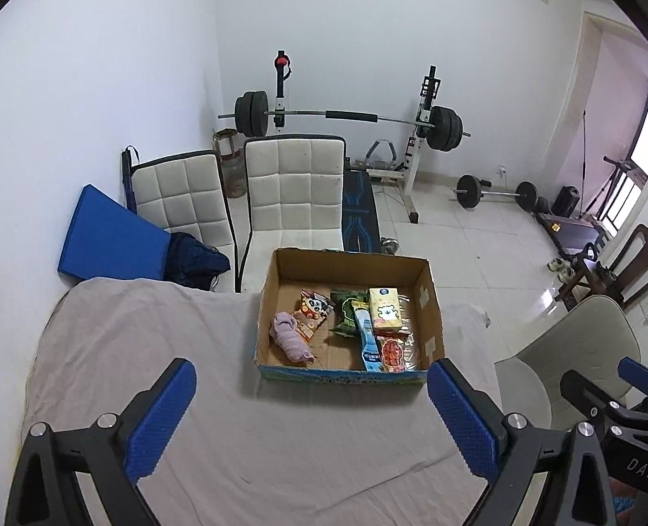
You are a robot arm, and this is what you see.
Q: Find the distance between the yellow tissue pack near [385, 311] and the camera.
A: 0.561 m
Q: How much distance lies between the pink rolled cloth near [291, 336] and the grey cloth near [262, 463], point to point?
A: 0.243 m
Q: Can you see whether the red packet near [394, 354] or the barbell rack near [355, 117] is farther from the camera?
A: the barbell rack
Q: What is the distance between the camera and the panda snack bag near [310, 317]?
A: 0.562 m
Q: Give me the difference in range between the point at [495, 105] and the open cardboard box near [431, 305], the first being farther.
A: 1.170 m
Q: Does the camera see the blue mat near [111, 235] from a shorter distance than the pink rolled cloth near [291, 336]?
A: no
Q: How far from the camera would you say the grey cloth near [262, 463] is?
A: 0.393 m
